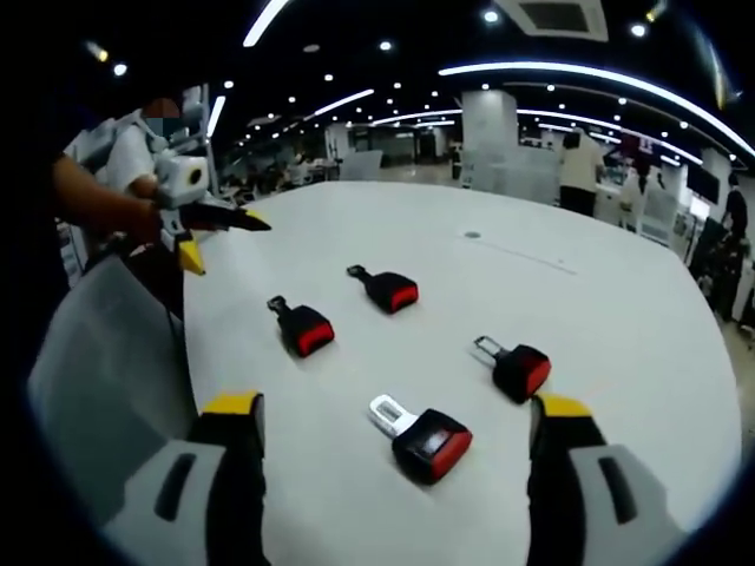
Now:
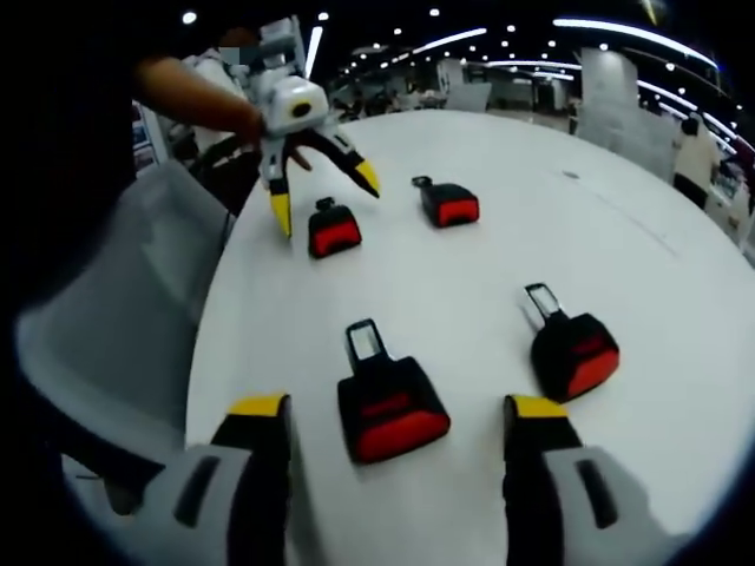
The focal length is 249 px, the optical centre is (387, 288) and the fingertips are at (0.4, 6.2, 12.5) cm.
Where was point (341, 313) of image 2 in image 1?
[346, 400]
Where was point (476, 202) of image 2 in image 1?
[415, 286]
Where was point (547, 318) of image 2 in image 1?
[496, 356]
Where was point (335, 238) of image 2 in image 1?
[314, 339]
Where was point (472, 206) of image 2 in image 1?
[413, 291]
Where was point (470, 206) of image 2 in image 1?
[411, 291]
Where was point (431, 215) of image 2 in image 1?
[379, 303]
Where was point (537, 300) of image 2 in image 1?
[484, 347]
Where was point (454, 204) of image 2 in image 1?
[400, 293]
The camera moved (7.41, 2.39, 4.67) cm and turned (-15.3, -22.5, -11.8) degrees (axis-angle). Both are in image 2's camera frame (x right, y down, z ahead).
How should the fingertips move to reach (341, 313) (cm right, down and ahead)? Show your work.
Match in image 1: (346, 400)
Lens distortion: small
Without the rotation = (346, 400) rotated by (15.3, 22.5, 11.8) degrees = (430, 327)
Disparity in x = 430 - 341 = 89 px
Pixels from centre = 430 - 387 = 43 px
Depth = (focal length × move right - pixels from centre × move ahead) / disparity = (249 × 7.41 - 43 × 4.67) / 89 = (1845.09 - 200.81) / 89 = 1644.28 / 89 = 18.5 cm
Right of the camera = (x - centre x) × depth / focal length = (341 - 387) × 18.5 / 249 = -3.4 cm
Down from the camera = (y - centre y) × depth / focal length = (313 - 288) × 18.5 / 249 = 1.9 cm
Offset = (right, down, depth) - fingertips = (-3.4, 1.9, 18.5) - (0.4, 6.2, 12.5) = (-3.8, -4.3, 6.0) cm
If I closed now, would that point be between the fingertips? no
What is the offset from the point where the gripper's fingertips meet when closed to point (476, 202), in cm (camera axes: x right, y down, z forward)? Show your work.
Match in image 1: (415, 286)
Lens distortion: too large to triangulate
Depth by eye ≈ 22.9 cm
Right of the camera ≈ 8.9 cm
Down from the camera ≈ -8.7 cm
Offset = (right, down, depth) - fingertips = (8.9, -8.7, 22.9) - (0.4, 6.2, 12.5) = (8.5, -14.9, 10.4) cm
If I closed now, would that point be between the fingertips? no
